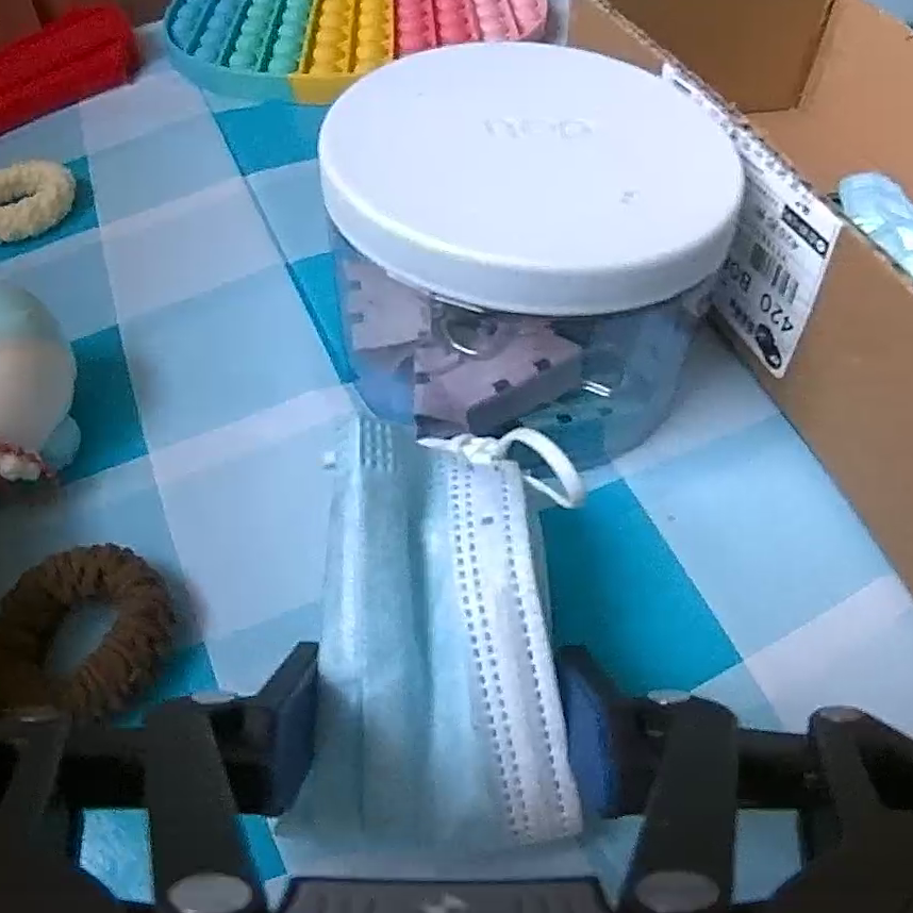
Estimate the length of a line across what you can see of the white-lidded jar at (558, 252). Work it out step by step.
Real size ≈ 8.3 cm
Edge pixels: (327, 209), (711, 281)
Size in pixels = √((711 - 327)² + (281 - 209)²) = 391 px
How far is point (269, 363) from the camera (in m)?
0.222
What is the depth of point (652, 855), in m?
0.067
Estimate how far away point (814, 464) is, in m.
0.204
